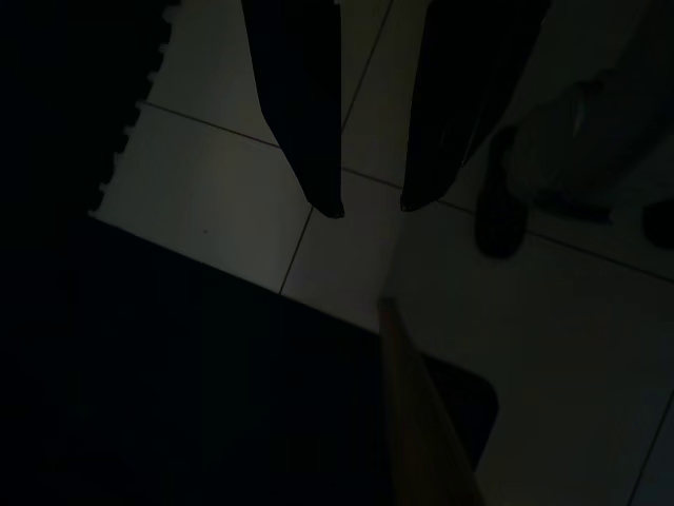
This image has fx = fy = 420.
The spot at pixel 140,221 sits 747 mm from the camera.
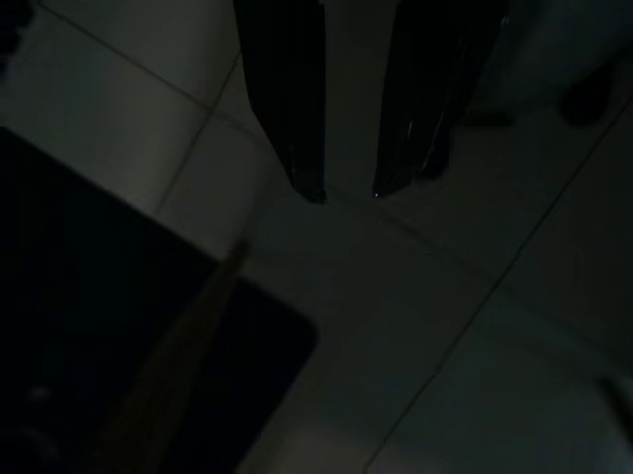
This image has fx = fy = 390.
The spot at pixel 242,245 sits 708 mm from the camera.
